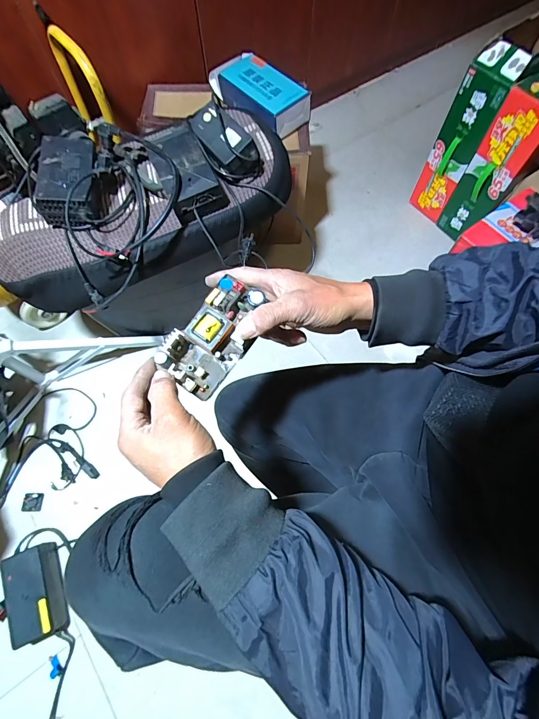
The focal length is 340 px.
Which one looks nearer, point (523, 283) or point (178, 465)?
point (178, 465)

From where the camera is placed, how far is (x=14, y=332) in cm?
96.3

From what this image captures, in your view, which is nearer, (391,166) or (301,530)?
(301,530)

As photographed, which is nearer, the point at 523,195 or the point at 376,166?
the point at 523,195

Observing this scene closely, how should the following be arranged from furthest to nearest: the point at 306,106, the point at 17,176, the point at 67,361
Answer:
the point at 67,361 > the point at 306,106 > the point at 17,176

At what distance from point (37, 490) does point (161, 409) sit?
0.728 m

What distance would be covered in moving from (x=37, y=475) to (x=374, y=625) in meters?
0.842

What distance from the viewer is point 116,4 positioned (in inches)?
29.83

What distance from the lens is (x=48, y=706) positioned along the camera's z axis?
25.30 inches

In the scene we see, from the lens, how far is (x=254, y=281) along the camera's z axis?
1.204 feet

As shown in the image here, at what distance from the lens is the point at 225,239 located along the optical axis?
664 mm

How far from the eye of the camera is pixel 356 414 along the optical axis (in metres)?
0.455

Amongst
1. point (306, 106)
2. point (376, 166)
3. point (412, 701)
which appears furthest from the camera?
point (376, 166)

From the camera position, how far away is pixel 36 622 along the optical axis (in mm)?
649

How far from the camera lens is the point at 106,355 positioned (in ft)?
3.038

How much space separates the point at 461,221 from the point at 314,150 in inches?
23.13

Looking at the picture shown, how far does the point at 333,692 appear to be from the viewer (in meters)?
0.214

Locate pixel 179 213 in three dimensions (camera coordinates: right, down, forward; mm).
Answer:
(-161, -261, 612)

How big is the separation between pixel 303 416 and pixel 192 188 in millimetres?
435

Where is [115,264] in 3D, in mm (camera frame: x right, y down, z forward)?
(-288, -177, 636)

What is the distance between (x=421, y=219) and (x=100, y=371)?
3.607 ft

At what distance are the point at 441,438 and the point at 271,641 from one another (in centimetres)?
23.5

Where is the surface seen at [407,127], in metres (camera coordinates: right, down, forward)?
(0.549, -0.921, 1.350)
